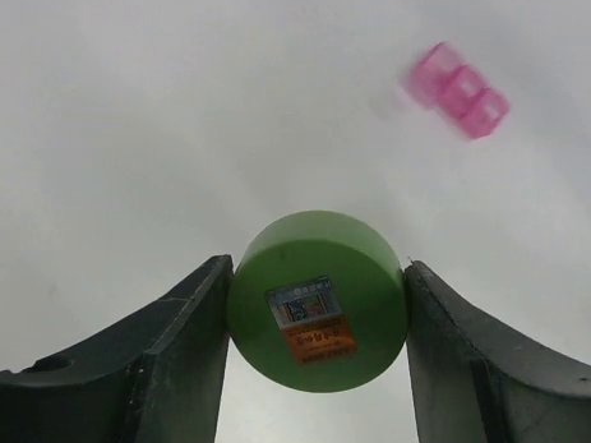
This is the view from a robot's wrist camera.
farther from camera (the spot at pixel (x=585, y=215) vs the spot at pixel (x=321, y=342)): spot at pixel (x=585, y=215)
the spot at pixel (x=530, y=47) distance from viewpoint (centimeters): 47.2
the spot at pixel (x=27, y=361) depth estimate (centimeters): 34.0
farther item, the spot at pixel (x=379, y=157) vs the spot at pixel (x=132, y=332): spot at pixel (x=379, y=157)
